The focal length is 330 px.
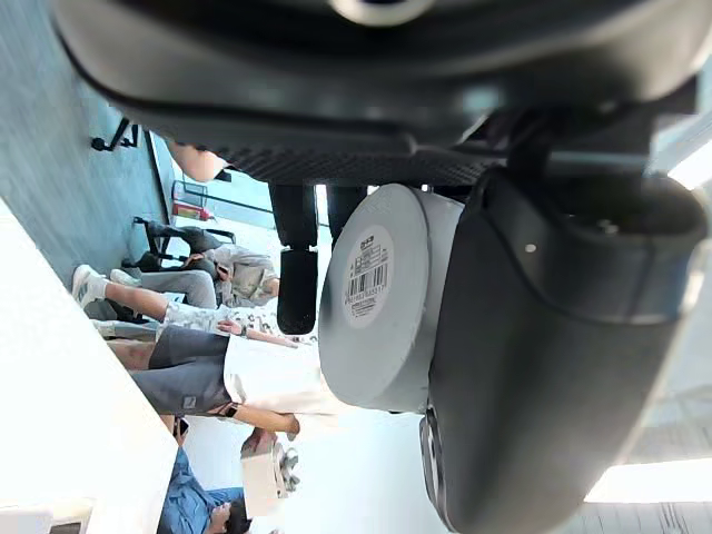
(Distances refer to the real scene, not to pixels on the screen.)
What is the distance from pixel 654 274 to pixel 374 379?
59 mm

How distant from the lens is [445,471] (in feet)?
0.23

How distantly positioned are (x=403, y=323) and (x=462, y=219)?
28 millimetres

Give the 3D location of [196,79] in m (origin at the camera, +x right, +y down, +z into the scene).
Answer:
(-0.025, -0.028, 0.046)

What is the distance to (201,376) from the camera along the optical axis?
1265mm

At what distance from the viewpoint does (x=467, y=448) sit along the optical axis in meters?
0.06

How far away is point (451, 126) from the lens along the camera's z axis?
0.05 m

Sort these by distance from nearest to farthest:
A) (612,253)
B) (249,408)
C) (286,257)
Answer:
(612,253) → (286,257) → (249,408)

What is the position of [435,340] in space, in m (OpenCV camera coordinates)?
(0.014, 0.013, 0.074)

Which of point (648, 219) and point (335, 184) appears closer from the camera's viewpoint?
point (648, 219)

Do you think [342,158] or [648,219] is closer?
[648,219]

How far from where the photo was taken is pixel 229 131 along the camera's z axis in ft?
0.18

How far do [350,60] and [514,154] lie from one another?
0.03m

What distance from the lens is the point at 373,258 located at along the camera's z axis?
0.10 metres

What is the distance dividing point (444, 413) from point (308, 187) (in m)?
0.10

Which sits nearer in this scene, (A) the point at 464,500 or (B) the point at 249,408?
(A) the point at 464,500

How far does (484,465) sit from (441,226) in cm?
5.0

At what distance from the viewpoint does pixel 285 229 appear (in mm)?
144

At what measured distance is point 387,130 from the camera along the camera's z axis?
0.05 meters

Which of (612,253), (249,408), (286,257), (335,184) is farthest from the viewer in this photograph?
(249,408)

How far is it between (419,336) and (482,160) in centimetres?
3.8

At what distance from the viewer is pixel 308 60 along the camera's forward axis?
0.04 metres

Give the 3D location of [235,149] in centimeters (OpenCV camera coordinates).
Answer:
(-2.6, -2.5, 6.3)
